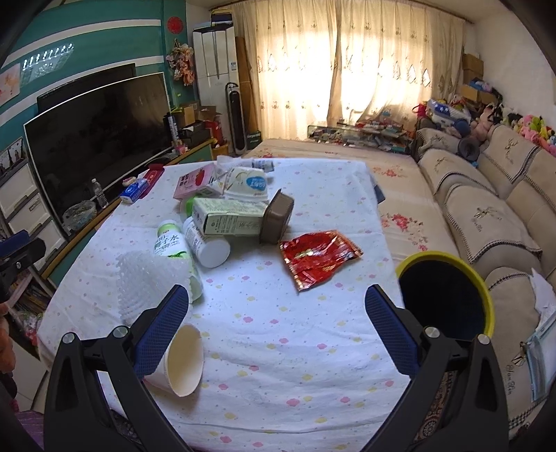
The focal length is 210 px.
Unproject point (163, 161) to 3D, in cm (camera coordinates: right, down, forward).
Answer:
(-104.6, -61.8, 172.4)

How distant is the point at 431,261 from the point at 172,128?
226.6 centimetres

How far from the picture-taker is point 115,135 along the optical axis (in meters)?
1.317

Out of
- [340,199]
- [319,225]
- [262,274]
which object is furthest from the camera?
[340,199]

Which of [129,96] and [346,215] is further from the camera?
[129,96]

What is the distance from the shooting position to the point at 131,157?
1545mm

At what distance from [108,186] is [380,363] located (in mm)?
1970

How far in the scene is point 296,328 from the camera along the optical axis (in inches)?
8.57

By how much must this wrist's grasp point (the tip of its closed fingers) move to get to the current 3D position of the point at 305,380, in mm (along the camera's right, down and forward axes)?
(28, 114, 41)

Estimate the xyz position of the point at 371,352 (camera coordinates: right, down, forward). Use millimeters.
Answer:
(103, 134, 184)

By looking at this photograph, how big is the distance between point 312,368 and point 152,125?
225.7 cm

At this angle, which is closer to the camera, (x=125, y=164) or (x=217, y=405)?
(x=217, y=405)

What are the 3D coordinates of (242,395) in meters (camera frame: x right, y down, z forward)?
(-0.032, 0.164, 0.160)

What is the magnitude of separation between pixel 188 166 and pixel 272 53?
2669mm

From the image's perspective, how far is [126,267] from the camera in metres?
0.212

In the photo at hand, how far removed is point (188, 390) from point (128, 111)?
82.18 inches

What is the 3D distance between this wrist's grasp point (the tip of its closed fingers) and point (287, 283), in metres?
0.142

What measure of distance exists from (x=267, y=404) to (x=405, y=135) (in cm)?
275.8

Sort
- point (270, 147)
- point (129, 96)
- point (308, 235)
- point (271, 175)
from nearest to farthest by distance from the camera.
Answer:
point (308, 235)
point (271, 175)
point (129, 96)
point (270, 147)

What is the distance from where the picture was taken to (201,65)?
1.928m

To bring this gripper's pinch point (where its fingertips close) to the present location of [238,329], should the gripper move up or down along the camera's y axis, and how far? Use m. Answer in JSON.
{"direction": "down", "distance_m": 0.078}

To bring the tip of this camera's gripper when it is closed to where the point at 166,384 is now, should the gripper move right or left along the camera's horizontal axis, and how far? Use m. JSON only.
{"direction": "left", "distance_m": 0.091}

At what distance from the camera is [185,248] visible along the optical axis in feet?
0.839

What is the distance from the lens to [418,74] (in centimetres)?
167.9

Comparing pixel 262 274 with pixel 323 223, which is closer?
pixel 262 274

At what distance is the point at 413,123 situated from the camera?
2.053m

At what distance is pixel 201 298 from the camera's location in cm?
25.3
